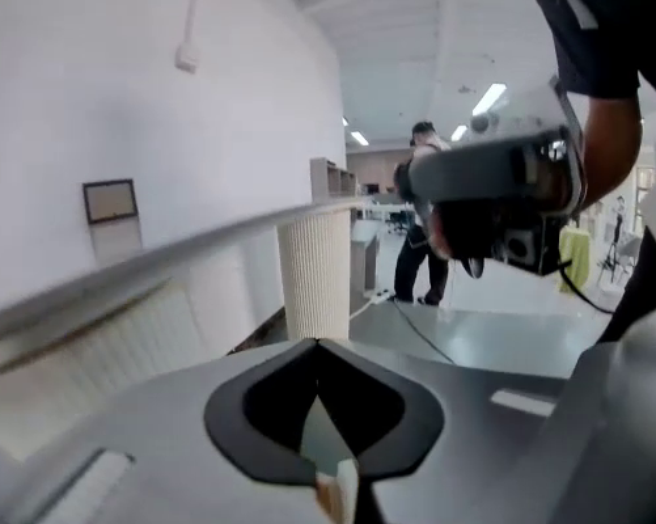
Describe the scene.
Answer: A wide-angle view from a gripper shows a bright indoor room with white walls and ceiling lights. On the right, someone's arm is next to a bulky grey and black device, and another person in dark trousers and a cap stands further back. A pale ribbed column supports a tabletop on the left.
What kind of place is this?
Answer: It is a bright indoor room with white walls, a shiny floor and office-like furniture.
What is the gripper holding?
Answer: The gripper doesn't clearly appear to be holding anything.
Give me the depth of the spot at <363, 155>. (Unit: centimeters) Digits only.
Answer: 607.1
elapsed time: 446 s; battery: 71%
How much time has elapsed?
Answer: The elapsed time is 446 s.
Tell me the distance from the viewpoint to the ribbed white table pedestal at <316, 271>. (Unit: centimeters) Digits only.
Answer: 71.9
